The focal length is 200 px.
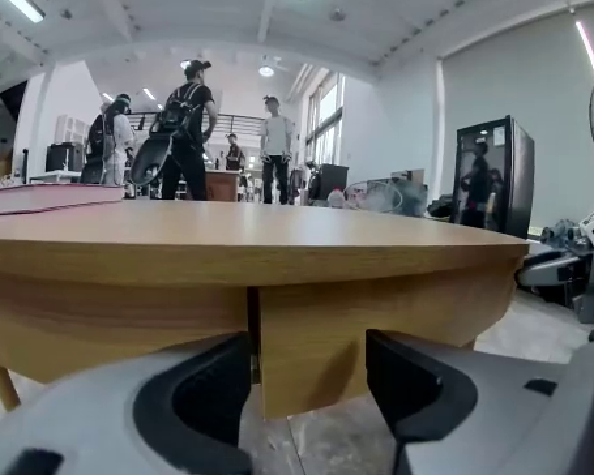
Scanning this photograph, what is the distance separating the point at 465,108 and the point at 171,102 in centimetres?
303.8

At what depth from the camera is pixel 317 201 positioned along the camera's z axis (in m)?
2.774

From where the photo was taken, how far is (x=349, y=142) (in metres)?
3.729

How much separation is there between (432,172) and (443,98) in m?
1.037

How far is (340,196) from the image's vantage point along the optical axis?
2.725 m

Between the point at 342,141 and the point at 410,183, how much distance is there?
259.6cm

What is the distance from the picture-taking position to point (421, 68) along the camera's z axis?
6.043 feet

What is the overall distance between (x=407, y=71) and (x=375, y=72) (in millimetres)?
715

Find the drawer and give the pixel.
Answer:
[308,342]

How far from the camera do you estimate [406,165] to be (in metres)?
2.320

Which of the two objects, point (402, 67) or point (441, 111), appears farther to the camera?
point (402, 67)

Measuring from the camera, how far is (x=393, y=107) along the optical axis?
96.26 inches

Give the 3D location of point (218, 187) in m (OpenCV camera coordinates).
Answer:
(-0.910, -0.580, 2.171)

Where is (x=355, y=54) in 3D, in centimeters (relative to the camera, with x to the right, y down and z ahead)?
(90.4, -294.2, 236.9)

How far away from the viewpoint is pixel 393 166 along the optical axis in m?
2.561

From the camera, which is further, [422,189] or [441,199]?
[422,189]

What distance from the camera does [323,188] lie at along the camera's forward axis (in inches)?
124.96

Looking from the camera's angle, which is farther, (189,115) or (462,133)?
(189,115)
